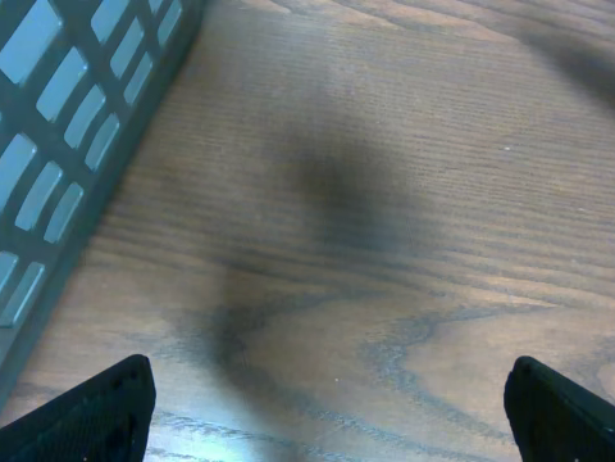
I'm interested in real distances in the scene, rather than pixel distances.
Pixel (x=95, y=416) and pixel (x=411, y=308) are 7.0 in apart.
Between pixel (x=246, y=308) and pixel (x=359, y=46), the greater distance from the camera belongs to pixel (x=359, y=46).
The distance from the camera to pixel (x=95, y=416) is 3.0 in.
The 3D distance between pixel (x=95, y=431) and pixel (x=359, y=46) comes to 10.2 in.
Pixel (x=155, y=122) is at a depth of 9.6 in.
